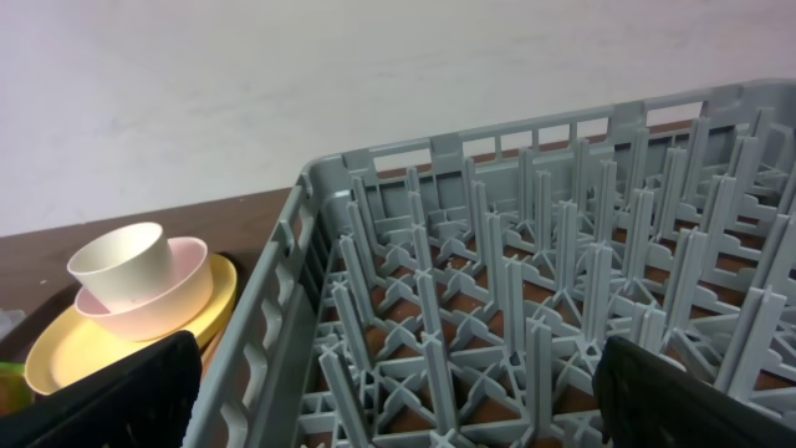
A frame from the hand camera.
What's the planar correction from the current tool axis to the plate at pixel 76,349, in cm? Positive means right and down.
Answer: [-29.6, 18.9]
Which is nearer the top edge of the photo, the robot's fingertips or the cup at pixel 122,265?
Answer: the cup at pixel 122,265
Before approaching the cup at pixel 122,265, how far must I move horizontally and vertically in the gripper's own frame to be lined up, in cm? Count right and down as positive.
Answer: [-21.6, 9.2]
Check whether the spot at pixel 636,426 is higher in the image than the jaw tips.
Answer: no
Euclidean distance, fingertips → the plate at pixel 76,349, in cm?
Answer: 41.1
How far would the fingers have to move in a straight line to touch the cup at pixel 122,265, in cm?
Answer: 30.9
